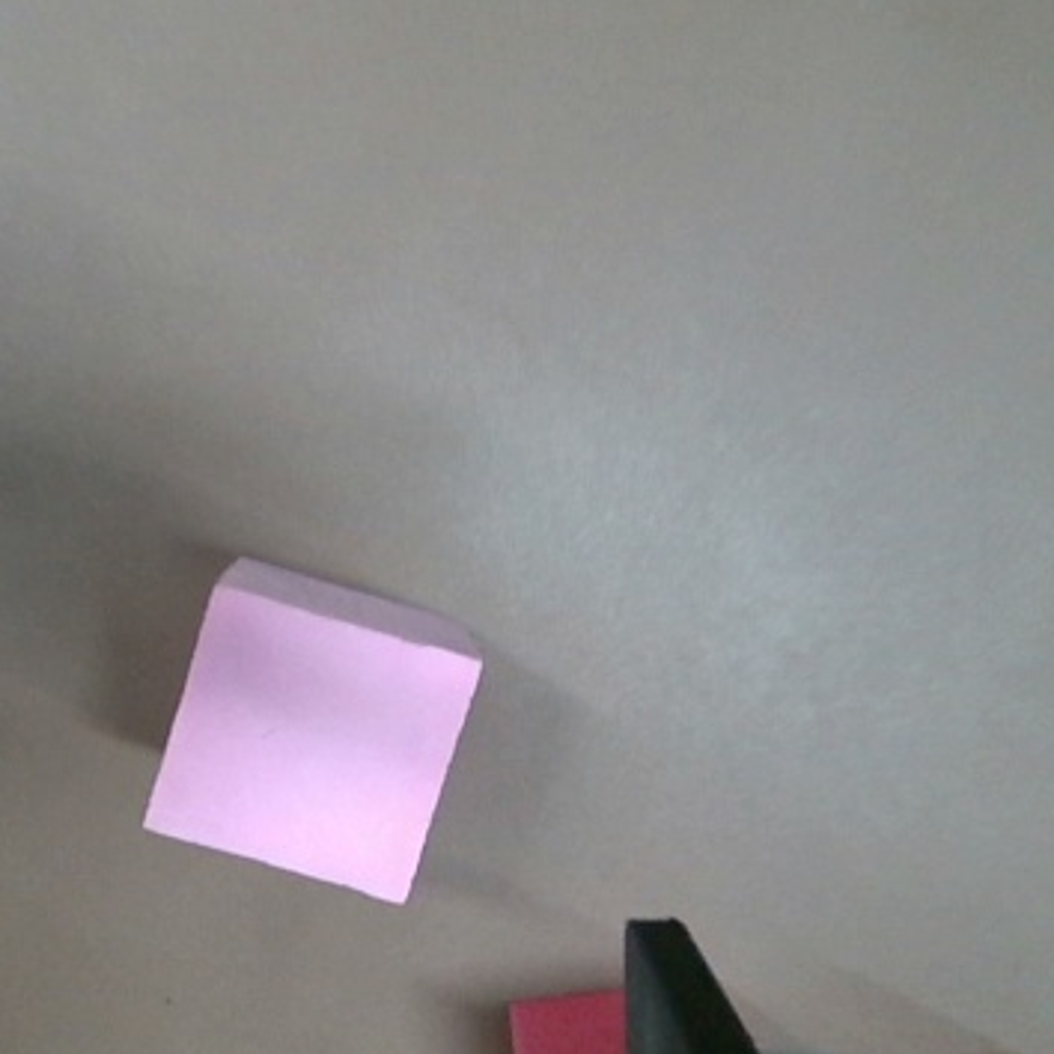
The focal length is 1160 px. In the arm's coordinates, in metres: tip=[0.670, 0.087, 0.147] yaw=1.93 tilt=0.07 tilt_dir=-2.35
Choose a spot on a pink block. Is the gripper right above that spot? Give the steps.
Pink block: at (329, 692)
Where the gripper would land: (325, 760)
Gap right in the picture ≈ 0.002 m
Gap up in the picture ≈ 0.015 m
Picture right, in the arm's axes = (cos(yaw), sin(yaw)) = (cos(1.93), sin(1.93)) = (-0.352, 0.936)
Picture up, in the arm's axes = (-sin(yaw), cos(yaw)) = (-0.936, -0.352)
Move = gap right × picture right + gap up × picture up = 0.002 × (-0.352, 0.936) + 0.015 × (-0.936, -0.352) = (-0.015, -0.003) m
Goal = tip + move = (0.670, 0.087) + (-0.015, -0.003) = (0.655, 0.084) m
Length of the move = √((-0.015)² + (-0.003)²) = 0.015 m
Lined up (within 0.02 m)? 0.015 < 0.02, so yes
